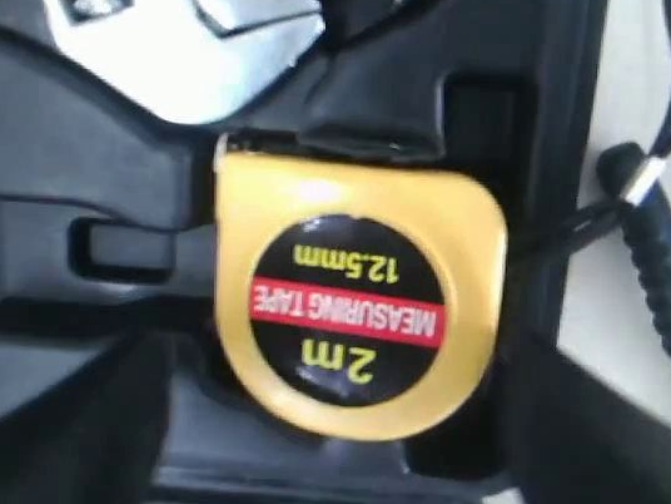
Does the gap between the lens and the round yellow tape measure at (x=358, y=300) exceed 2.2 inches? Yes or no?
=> Yes.
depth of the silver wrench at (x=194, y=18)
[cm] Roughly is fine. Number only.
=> 12
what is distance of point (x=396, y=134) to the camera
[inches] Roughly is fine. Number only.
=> 5
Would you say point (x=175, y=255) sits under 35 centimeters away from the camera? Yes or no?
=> Yes.
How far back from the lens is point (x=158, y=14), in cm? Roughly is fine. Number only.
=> 12
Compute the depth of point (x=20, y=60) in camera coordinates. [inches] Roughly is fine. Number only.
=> 5
